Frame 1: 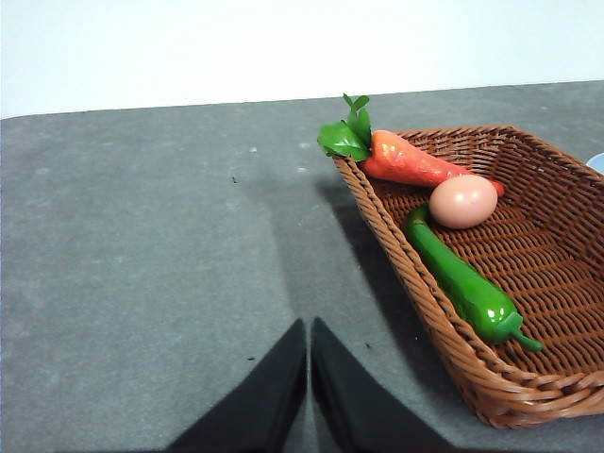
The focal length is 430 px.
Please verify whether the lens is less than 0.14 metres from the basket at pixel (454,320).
no
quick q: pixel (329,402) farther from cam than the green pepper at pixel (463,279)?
no
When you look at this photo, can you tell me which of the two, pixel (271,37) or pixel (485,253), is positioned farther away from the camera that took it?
pixel (271,37)
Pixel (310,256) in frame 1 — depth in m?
0.369 metres from the camera.
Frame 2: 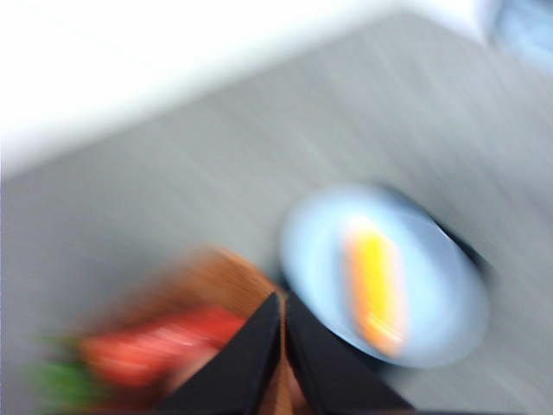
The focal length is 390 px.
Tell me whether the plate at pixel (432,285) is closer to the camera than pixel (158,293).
no
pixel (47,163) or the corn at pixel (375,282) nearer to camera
Closer: the corn at pixel (375,282)
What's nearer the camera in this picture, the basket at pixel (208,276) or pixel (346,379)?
Pixel (346,379).
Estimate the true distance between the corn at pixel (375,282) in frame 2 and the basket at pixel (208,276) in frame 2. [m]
Just about 0.179 metres.
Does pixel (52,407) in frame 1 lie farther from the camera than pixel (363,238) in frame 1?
no
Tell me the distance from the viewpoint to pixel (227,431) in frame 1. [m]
I'd say 0.070 metres.
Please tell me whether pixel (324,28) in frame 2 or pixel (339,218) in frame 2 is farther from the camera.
That would be pixel (324,28) in frame 2.
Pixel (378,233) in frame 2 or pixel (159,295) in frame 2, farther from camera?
That would be pixel (378,233) in frame 2.
